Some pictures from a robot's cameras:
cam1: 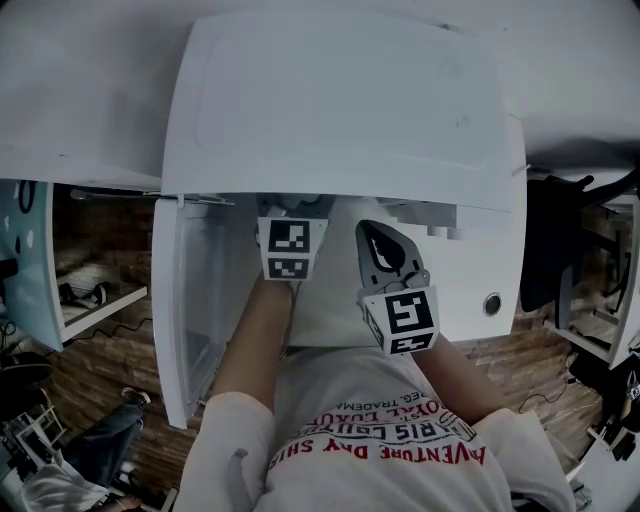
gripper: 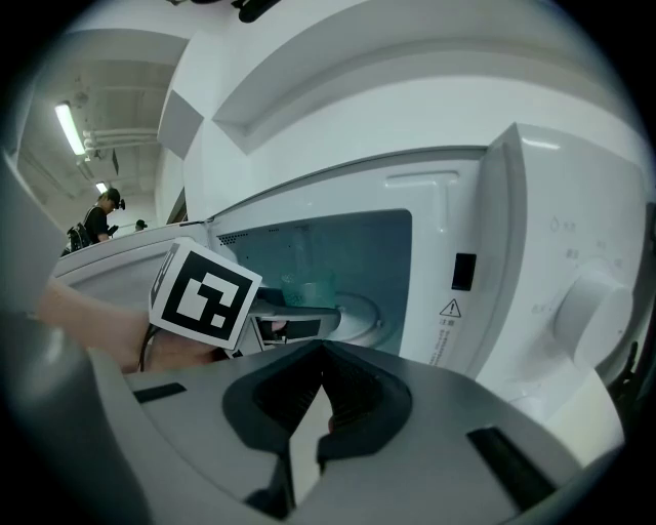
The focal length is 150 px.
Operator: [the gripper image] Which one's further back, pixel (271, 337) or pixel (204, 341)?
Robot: Pixel (271, 337)
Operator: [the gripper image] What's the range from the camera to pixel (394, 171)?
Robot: 77 mm
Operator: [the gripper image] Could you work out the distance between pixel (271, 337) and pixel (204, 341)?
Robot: 62 mm
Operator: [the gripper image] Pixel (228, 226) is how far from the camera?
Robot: 192 mm
